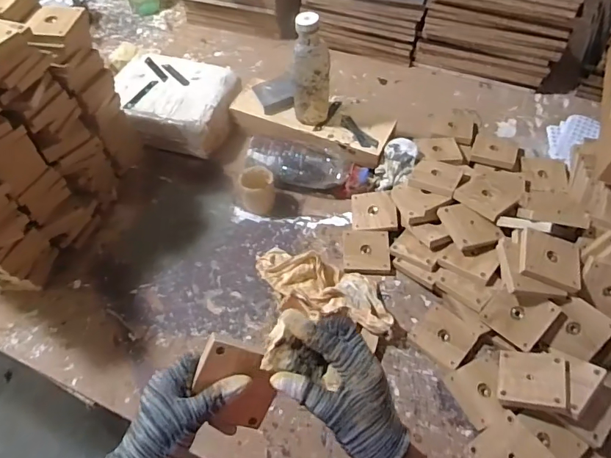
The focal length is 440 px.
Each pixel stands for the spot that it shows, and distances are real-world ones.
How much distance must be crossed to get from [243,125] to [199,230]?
0.822 ft

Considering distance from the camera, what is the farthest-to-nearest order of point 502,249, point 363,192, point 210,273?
1. point 363,192
2. point 210,273
3. point 502,249

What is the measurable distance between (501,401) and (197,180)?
2.199 ft

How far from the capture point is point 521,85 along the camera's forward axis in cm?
104.6

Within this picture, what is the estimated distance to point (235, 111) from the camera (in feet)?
3.06

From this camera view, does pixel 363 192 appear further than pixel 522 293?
Yes

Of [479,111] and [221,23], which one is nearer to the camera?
[479,111]

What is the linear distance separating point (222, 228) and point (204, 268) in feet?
0.31

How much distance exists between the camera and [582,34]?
111.7 cm

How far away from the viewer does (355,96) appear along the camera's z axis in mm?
1078

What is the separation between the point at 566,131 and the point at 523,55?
0.18m

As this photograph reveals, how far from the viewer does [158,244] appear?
82.8 cm

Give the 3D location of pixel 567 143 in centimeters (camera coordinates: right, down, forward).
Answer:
(53.7, -17.6, 95.2)

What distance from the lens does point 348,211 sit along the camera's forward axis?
87.8cm

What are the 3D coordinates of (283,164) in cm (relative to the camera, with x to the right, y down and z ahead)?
(-4.4, -12.3, 85.2)

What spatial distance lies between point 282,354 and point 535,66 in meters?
0.90

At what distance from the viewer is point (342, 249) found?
82.1 cm

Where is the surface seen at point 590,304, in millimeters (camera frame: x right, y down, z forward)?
(423, 112, 691)

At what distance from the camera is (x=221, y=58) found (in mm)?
1139

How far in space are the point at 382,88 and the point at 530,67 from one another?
313 mm

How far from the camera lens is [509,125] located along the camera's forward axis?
99.6 cm

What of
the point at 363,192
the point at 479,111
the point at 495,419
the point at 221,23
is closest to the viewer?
the point at 495,419

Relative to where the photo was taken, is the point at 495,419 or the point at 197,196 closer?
the point at 495,419
